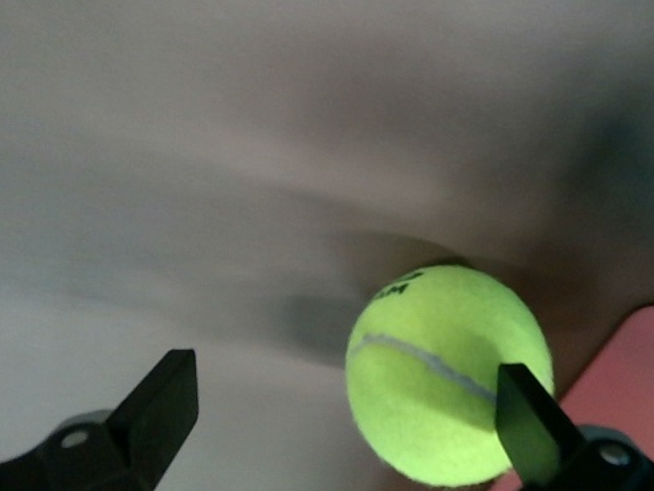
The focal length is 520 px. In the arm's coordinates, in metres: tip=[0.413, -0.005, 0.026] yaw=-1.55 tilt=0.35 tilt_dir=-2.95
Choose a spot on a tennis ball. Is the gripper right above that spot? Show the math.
Tennis ball: at (430, 341)
Going straight down, the gripper lands at: (353, 363)
Gap right in the image: about 0.022 m
Gap up in the image: about 0.015 m
Image right, in the arm's axes = (cos(yaw), sin(yaw)) = (cos(-1.55), sin(-1.55)) = (0.021, -1.000)
Image up, in the arm's axes = (-sin(yaw), cos(yaw)) = (1.000, 0.021)
Move = gap right * image right + gap up * image up = 0.022 * (0.021, -1.000) + 0.015 * (1.000, 0.021) = (0.015, -0.022) m
New position = tip + move = (0.413, -0.005) + (0.015, -0.022) = (0.428, -0.027) m
Length of the move = sqrt(0.015^2 + (-0.022)^2) = 0.027 m
Lined up (within 0.02 m)? 0.027 >= 0.02, so no
